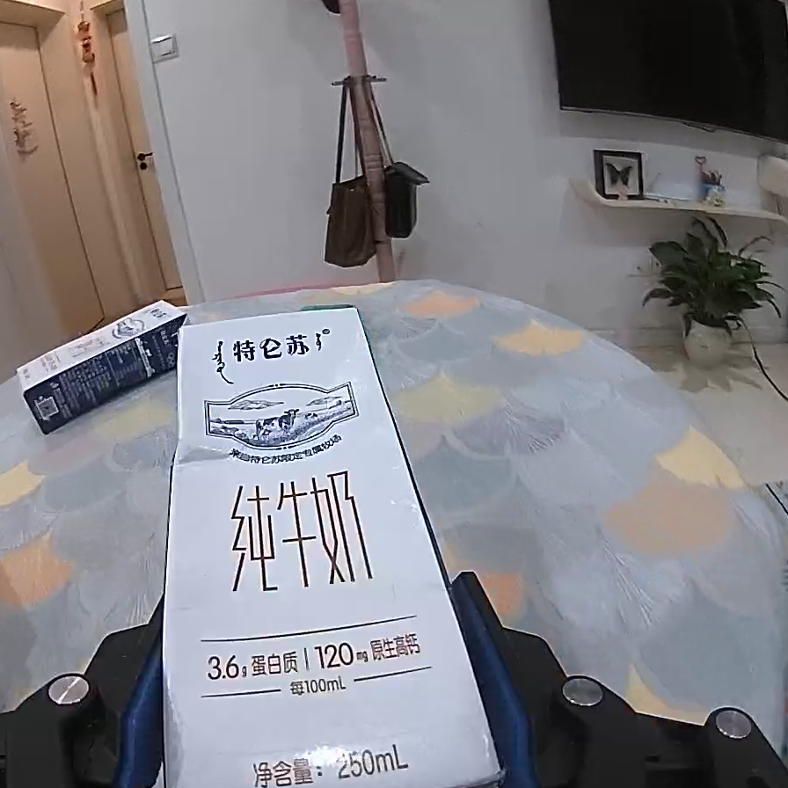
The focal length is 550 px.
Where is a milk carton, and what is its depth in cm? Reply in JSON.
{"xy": [302, 571], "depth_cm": 10.2}
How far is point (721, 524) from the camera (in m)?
0.183
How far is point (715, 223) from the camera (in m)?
1.527
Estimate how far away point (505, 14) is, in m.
1.241
